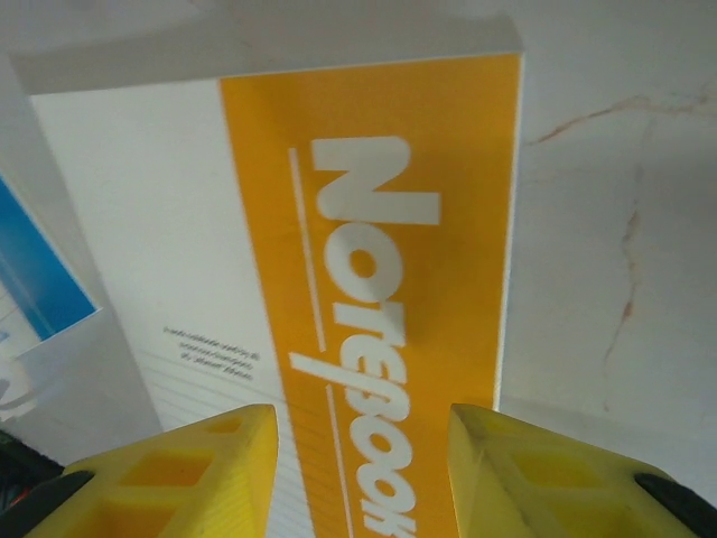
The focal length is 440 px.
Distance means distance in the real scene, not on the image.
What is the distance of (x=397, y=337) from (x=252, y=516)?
0.153ft

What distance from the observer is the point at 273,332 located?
0.12 m

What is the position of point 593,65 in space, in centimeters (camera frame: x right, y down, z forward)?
(3.4, -2.9, 6.3)

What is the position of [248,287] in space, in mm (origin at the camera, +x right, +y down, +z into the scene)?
(-29, 5, 120)

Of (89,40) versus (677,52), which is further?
(89,40)

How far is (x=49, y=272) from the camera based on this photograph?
0.572 ft

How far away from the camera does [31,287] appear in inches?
7.41

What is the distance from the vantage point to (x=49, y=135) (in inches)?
5.25

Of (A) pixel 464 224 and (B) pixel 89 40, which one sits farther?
(B) pixel 89 40

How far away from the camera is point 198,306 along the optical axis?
13.5cm

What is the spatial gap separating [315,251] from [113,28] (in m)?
0.07

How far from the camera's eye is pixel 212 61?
94 mm

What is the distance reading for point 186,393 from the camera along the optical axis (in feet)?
0.53

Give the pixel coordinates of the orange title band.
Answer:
[370,281]

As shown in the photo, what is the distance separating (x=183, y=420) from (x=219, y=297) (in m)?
0.07

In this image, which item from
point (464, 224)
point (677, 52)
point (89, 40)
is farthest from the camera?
point (89, 40)

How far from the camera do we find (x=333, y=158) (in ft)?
0.29

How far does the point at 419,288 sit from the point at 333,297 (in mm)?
23
